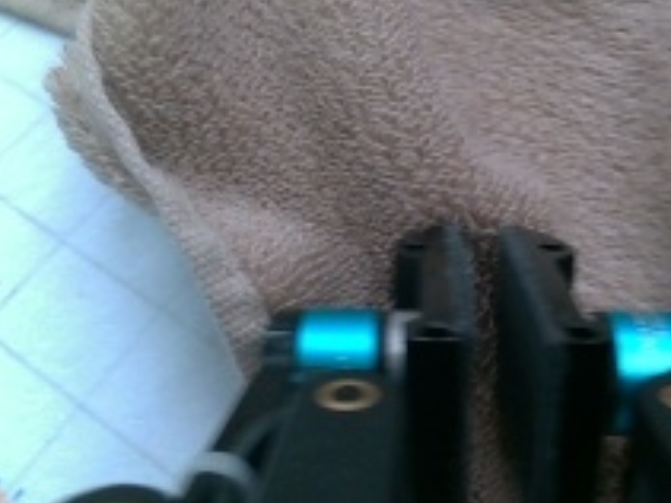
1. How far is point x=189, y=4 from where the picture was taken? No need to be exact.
12 centimeters.
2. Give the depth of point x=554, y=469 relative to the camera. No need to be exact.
8 centimeters.
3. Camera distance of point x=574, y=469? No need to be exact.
8 centimeters.
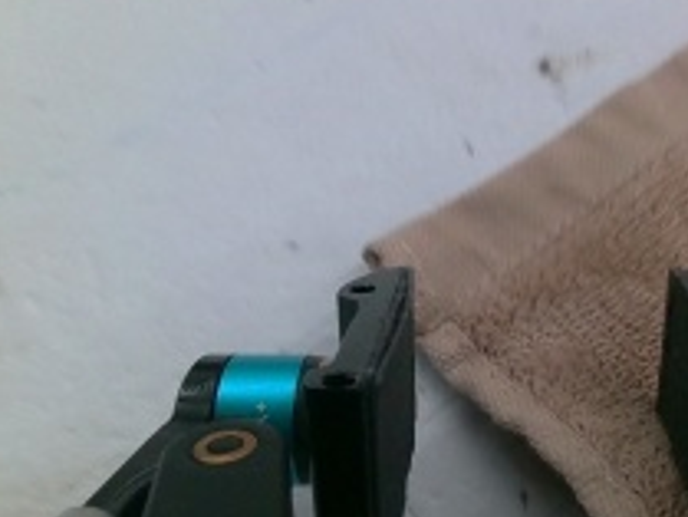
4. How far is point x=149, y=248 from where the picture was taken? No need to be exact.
13 centimeters.
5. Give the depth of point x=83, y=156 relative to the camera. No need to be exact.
15 centimeters.
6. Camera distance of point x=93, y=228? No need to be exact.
14 centimeters.
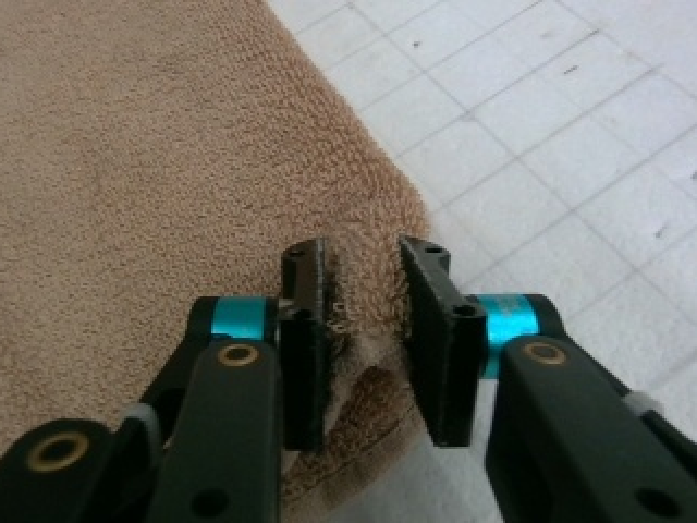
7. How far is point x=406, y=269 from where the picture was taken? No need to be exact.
9 centimeters.
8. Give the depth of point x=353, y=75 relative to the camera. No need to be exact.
14 centimeters.
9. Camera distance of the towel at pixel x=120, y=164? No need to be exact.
12 centimeters.
